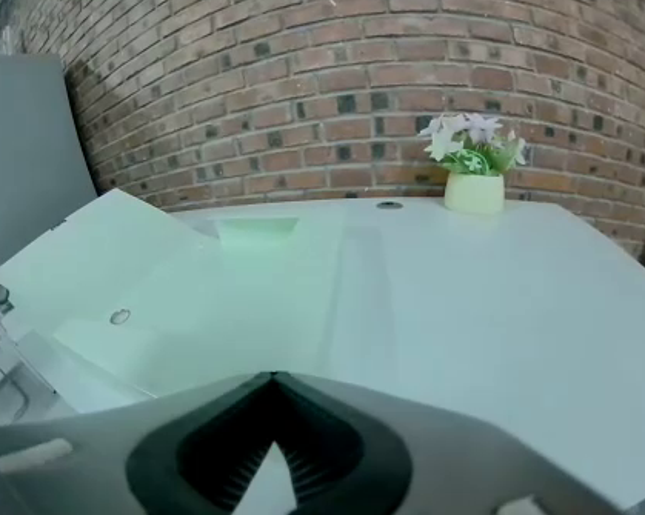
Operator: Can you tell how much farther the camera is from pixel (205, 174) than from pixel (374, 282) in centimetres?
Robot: 33.9 centimetres.
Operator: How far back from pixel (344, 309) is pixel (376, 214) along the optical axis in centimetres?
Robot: 23.2 centimetres.
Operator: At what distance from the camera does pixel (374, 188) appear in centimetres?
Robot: 59.5 centimetres.
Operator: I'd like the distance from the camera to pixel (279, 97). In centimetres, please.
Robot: 50.5 centimetres.
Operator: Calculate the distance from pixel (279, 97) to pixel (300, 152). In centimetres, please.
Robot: 15.1 centimetres.
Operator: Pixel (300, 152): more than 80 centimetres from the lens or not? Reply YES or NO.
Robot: NO.
